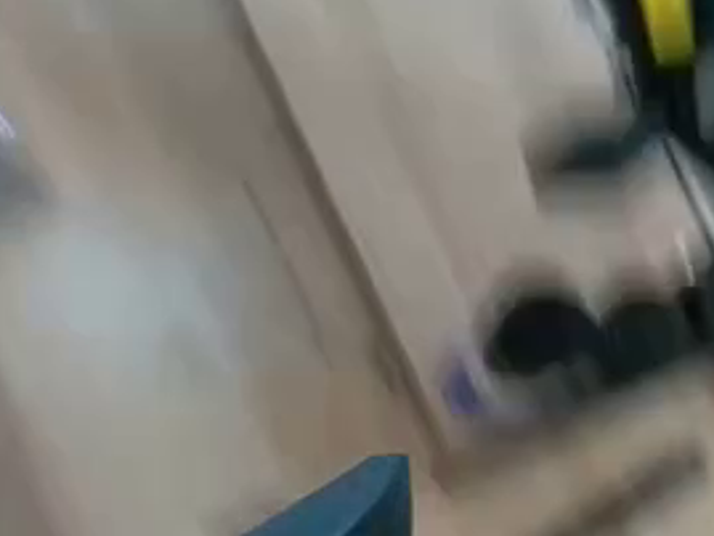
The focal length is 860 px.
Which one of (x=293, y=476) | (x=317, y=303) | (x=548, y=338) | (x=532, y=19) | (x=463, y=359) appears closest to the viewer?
(x=548, y=338)

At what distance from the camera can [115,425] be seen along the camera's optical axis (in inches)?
17.69

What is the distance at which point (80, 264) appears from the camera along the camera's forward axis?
478 millimetres

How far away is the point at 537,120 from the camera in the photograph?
49.8cm

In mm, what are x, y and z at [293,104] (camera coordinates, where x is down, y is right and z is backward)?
(-85, -30, -479)

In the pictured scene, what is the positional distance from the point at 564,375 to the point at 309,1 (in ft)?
0.896

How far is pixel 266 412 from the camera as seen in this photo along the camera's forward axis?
46.0 cm

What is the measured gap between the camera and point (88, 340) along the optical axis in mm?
463

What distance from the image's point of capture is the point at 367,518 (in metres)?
0.087

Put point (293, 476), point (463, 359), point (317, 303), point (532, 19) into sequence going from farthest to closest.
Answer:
point (532, 19), point (317, 303), point (293, 476), point (463, 359)

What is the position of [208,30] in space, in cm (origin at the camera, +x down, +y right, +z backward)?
(-13.5, -8.1, -53.7)

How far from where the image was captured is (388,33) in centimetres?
50.5

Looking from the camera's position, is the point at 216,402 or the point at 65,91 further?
the point at 65,91

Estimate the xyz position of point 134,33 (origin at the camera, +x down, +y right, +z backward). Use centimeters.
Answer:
(-13.0, -11.9, -53.1)

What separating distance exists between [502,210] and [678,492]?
194mm

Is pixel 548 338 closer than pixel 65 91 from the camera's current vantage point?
Yes

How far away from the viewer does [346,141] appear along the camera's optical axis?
475 millimetres

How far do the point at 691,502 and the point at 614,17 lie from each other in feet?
0.937

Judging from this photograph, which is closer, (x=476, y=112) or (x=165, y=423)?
(x=165, y=423)

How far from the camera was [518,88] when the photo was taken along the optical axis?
50.5 cm

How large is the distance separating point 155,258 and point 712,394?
0.329m

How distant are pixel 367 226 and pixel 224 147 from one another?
0.104 m

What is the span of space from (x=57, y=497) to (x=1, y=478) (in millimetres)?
25
